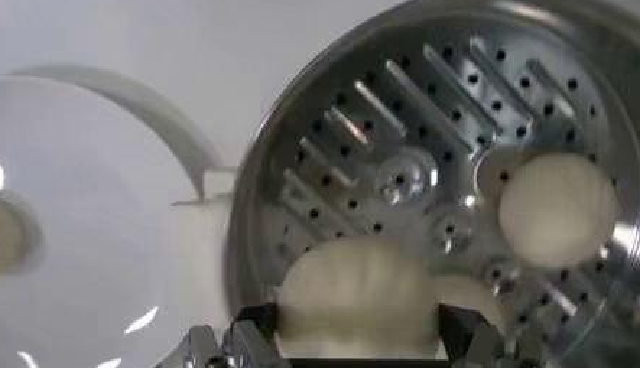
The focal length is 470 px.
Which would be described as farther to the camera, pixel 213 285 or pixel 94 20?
pixel 94 20

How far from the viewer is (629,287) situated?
0.333 meters

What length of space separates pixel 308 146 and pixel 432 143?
84mm

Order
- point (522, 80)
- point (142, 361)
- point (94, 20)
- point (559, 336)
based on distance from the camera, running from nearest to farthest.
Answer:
point (522, 80) → point (559, 336) → point (94, 20) → point (142, 361)

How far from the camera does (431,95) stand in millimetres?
313

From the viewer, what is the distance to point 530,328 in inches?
13.84

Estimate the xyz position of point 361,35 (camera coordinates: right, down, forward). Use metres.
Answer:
(0.021, -0.073, 0.236)

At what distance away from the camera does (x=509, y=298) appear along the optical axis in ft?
1.135

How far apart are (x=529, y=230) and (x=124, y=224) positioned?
36.9cm

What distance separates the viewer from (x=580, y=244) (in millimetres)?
292

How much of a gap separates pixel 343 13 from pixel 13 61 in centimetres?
30.3

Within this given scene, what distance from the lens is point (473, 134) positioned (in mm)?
320

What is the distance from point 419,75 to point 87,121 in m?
0.307

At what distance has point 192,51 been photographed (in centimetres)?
44.2

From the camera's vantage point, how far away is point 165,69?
44.5cm

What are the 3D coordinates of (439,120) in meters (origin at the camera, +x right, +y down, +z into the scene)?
(0.081, -0.042, 0.317)

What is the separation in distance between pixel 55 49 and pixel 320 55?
32.1 centimetres

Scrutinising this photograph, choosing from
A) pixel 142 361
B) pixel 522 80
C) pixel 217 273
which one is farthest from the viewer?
pixel 142 361

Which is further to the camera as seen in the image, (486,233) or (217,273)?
(486,233)

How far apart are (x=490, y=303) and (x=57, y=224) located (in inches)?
16.08

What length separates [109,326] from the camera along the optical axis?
494mm

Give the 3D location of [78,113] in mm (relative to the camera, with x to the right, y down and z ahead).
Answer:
(-219, -64, 437)

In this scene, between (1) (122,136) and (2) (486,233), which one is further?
(1) (122,136)
